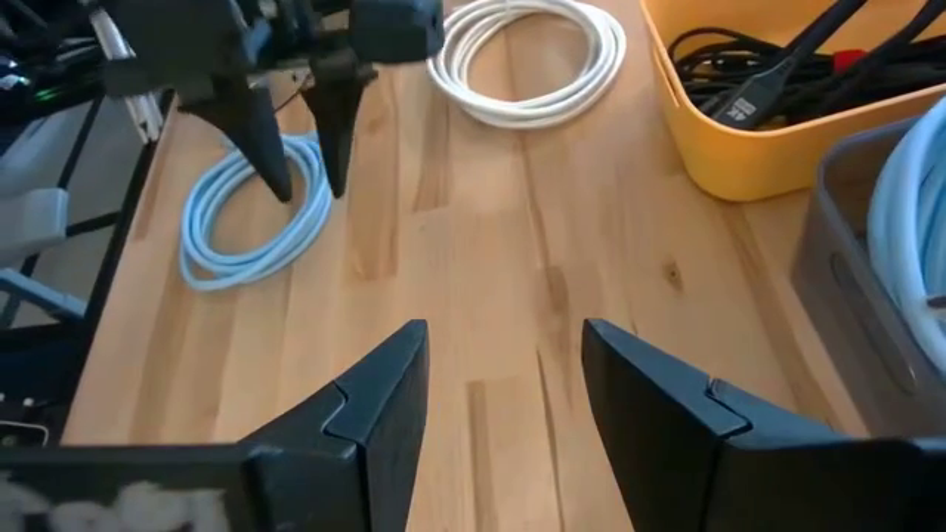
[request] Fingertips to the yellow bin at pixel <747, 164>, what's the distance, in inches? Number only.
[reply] 7.6
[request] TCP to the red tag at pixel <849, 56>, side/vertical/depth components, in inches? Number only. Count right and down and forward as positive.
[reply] 8.2, -2.8, 8.1
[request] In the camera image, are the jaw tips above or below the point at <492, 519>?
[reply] above
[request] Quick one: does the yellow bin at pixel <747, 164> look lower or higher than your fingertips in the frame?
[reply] higher
